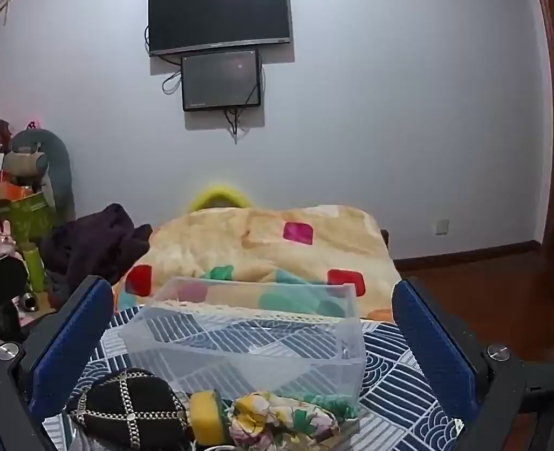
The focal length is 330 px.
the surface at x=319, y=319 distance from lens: 0.48 metres
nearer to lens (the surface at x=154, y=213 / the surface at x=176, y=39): the surface at x=176, y=39
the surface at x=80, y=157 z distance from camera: 1.67 metres
